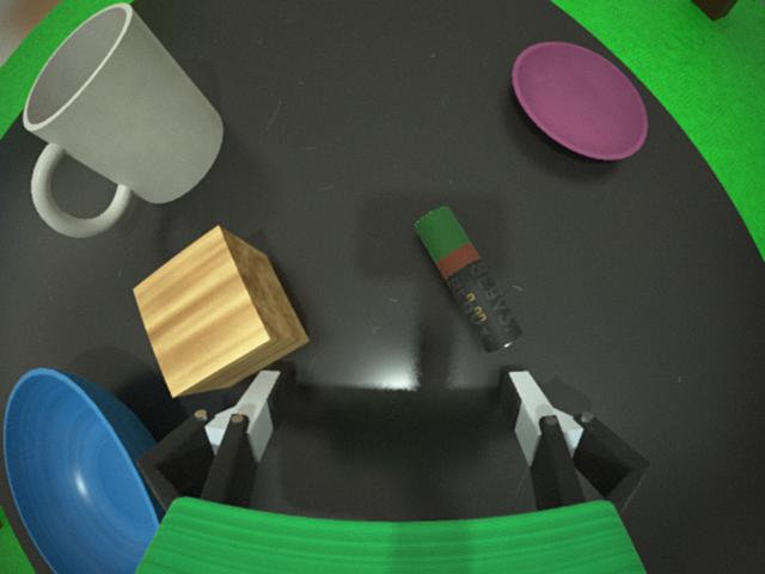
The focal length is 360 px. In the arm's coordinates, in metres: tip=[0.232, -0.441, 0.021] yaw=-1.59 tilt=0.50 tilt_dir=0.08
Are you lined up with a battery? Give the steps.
Battery: at (469, 279)
Going straight down, the gripper lands at: (395, 387)
Error right in the picture ≈ 0.031 m
Error up in the picture ≈ 0.047 m
Picture right, in the arm's axes = (cos(yaw), sin(yaw)) = (cos(-1.59), sin(-1.59)) = (-0.019, -1.000)
Picture up, in the arm's axes = (-sin(yaw), cos(yaw)) = (1.000, -0.019)
Move = error right × picture right + error up × picture up = 0.031 × (-0.019, -1.000) + 0.047 × (1.000, -0.019) = (0.046, -0.032) m
Goal = tip + move = (0.232, -0.441) + (0.046, -0.032) = (0.278, -0.473) m
Length of the move = √(0.046² + (-0.032)²) = 0.056 m
Lined up (within 0.02 m)? 0.056 ≥ 0.02, so no
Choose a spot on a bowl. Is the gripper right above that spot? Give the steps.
Bowl: at (580, 99)
Going straight down, the gripper lands at: (395, 387)
Error right in the picture ≈ 0.109 m
Error up in the picture ≈ 0.156 m
Picture right, in the arm's axes = (cos(yaw), sin(yaw)) = (cos(-1.59), sin(-1.59)) = (-0.019, -1.000)
Picture up, in the arm's axes = (-sin(yaw), cos(yaw)) = (1.000, -0.019)
Move = error right × picture right + error up × picture up = 0.109 × (-0.019, -1.000) + 0.156 × (1.000, -0.019) = (0.154, -0.112) m
Goal = tip + move = (0.232, -0.441) + (0.154, -0.112) = (0.386, -0.553) m
Length of the move = √(0.154² + (-0.112)²) = 0.190 m
Lined up (within 0.02 m)? 0.190 ≥ 0.02, so no
